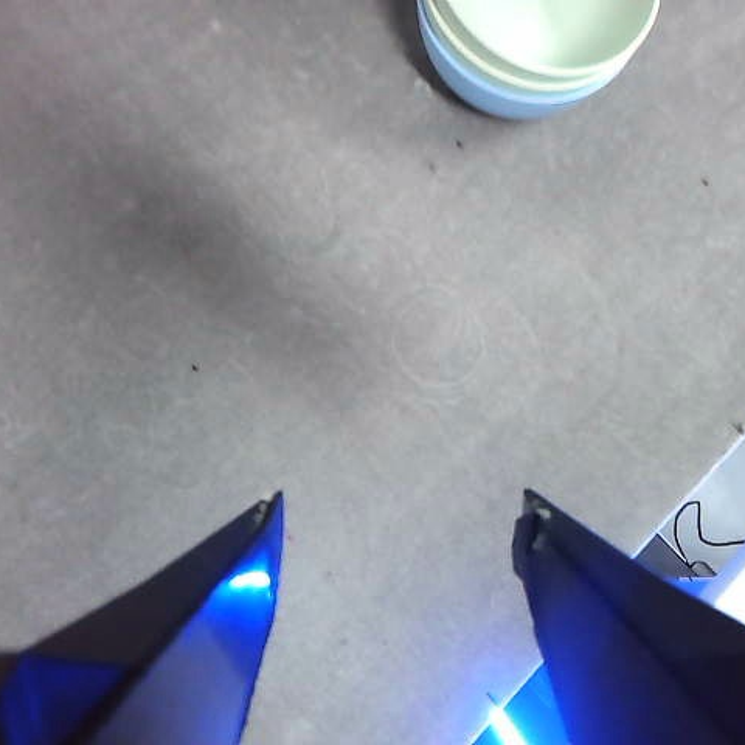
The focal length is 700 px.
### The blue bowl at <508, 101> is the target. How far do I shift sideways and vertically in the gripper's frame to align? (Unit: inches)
right by 2.6, then up by 3.0

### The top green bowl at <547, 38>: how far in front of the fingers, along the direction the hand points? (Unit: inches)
16.5

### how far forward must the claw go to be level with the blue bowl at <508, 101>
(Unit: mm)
348

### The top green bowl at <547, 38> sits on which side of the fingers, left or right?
right

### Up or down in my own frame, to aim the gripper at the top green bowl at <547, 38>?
up

